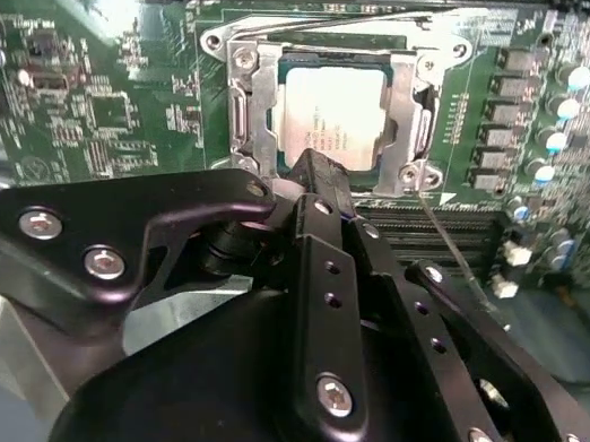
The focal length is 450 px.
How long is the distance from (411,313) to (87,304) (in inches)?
2.41

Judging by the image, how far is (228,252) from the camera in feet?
0.36

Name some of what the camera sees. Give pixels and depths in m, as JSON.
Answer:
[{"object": "cpu", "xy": [331, 119], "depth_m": 0.177}, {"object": "metal-framed socket", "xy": [237, 112], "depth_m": 0.179}, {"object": "green motherboard", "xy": [96, 101], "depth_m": 0.183}]

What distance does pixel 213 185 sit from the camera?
104 millimetres

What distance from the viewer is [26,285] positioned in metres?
0.07

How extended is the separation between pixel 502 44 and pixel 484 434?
14.9cm

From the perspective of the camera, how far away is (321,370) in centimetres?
6.7

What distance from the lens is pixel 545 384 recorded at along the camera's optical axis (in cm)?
9.5

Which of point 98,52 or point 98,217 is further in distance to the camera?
point 98,52

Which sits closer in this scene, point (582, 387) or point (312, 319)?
point (312, 319)

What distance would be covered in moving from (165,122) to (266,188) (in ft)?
0.30

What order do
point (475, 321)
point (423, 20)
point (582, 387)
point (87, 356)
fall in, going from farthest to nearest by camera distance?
point (582, 387)
point (423, 20)
point (475, 321)
point (87, 356)

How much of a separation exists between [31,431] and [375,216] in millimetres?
164

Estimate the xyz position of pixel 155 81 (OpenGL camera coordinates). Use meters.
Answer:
(-0.057, 0.056, -0.178)

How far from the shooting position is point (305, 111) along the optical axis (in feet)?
0.58

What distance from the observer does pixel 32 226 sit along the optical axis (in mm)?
68

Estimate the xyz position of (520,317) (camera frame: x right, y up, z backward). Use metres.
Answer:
(0.111, -0.047, -0.223)

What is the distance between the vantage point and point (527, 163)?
197 millimetres
